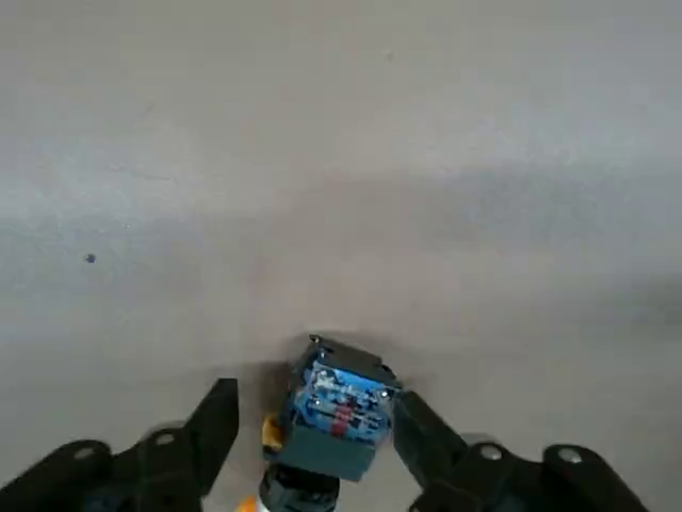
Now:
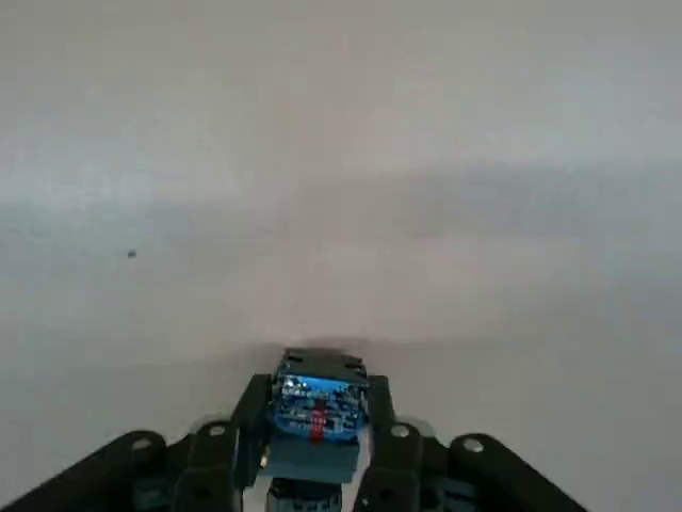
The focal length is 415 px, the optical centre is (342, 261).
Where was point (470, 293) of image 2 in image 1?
[456, 303]
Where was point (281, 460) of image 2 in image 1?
moved
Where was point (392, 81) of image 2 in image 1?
[358, 61]
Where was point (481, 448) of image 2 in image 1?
on the gripper
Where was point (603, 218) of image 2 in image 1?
[604, 213]
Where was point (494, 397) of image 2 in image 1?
[488, 422]
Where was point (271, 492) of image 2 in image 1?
moved
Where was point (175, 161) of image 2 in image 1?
[109, 158]
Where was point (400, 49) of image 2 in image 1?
[366, 25]
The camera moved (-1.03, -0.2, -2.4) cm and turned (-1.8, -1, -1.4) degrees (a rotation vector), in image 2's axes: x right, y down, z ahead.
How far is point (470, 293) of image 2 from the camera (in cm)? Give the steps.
Match in image 1: (456, 303)
Lens distortion: small
Corrected for the turn = (456, 303) rotated by (1.8, 1, 1.4) degrees = (463, 293)
Parallax in x = 463 − 470 = -7 px, too small to triangulate
Depth by eye ≈ 18.3 cm
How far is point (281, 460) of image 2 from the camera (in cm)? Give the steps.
Match in image 1: it moved, so can't triangulate
Depth by eye ≈ 14.2 cm
